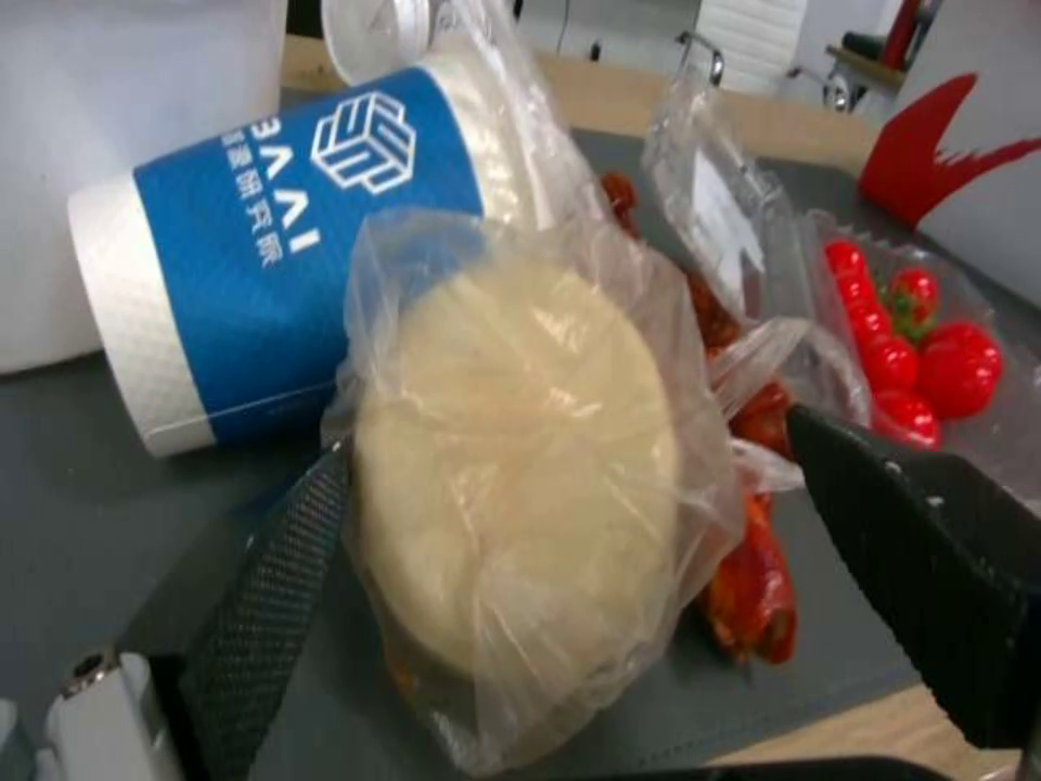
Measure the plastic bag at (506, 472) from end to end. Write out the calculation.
Physical size: about 8.3 cm
Endpoints: (356, 516), (719, 411)
Apparent size = sqrt((719 - 356)^2 + (516 - 411)^2) = 378 px
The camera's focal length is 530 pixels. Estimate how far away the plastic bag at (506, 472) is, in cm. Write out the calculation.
Distance from the camera = focal length * physical size / apparent size = 530 * 8.3 / 378 = 11.6 cm
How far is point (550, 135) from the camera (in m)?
0.15
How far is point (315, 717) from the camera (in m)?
0.12
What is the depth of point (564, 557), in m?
0.11
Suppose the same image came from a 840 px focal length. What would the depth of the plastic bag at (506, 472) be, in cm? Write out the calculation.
Distance from the camera = focal length * physical size / apparent size = 840 * 8.3 / 378 = 18.4 cm
